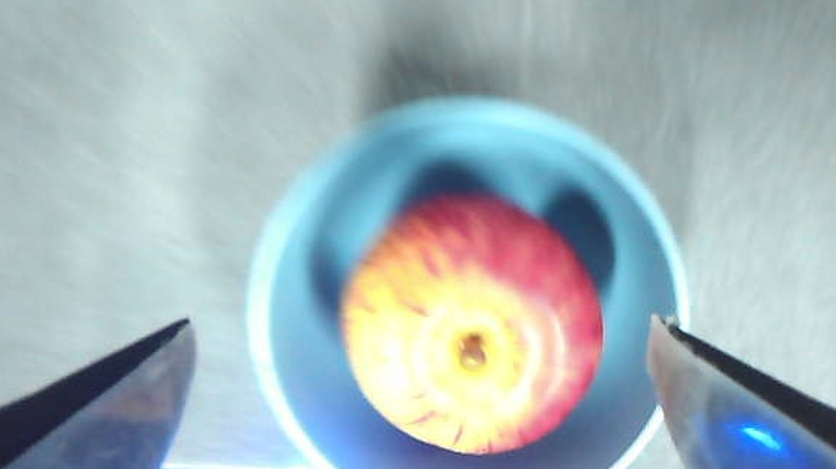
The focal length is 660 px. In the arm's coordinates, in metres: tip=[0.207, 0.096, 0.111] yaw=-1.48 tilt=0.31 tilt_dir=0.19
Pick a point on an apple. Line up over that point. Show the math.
Apple: at (475, 323)
Spot straight below the gripper: (435, 294)
Offset right in the image: about 0.011 m
Offset up in the image: about -0.008 m
Image right, in the arm's axes = (cos(yaw), sin(yaw)) = (cos(-1.48), sin(-1.48)) = (0.091, -0.996)
Image up, in the arm's axes = (-sin(yaw), cos(yaw)) = (0.996, 0.091)
Move = offset right * image right + offset up * image up = 0.011 * (0.091, -0.996) + (-0.008) * (0.996, 0.091) = (-0.007, -0.012) m
Target = tip + move = (0.207, 0.096) + (-0.007, -0.012) = (0.200, 0.084) m
Length of the move = sqrt((-0.007)^2 + (-0.012)^2) = 0.014 m
Lined up already (within 0.02 m)? 0.014 < 0.02, so yes
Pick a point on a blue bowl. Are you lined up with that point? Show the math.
Blue bowl: at (290, 344)
Spot straight below the gripper: (435, 294)
Offset right in the image: about -0.045 m
Offset up in the image: about -0.020 m
Image right, in the arm's axes = (cos(yaw), sin(yaw)) = (cos(-1.48), sin(-1.48)) = (0.091, -0.996)
Image up, in the arm's axes = (-sin(yaw), cos(yaw)) = (0.996, 0.091)
Move = offset right * image right + offset up * image up = -0.045 * (0.091, -0.996) + (-0.020) * (0.996, 0.091) = (-0.024, 0.043) m
Target = tip + move = (0.207, 0.096) + (-0.024, 0.043) = (0.183, 0.139) m
Length of the move = sqrt((-0.024)^2 + 0.043^2) = 0.049 m
Lined up (within 0.02 m)? 0.049 >= 0.02, so no
